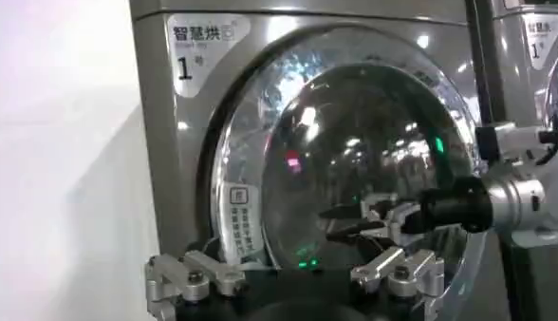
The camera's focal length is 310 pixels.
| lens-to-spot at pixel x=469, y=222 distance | 390 mm |
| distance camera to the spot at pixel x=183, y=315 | 123 mm |
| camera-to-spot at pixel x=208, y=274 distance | 140 mm |
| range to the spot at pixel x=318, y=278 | 141 mm |
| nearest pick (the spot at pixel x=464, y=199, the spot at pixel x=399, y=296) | the spot at pixel x=399, y=296 |
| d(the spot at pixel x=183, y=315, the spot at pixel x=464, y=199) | 378 mm |
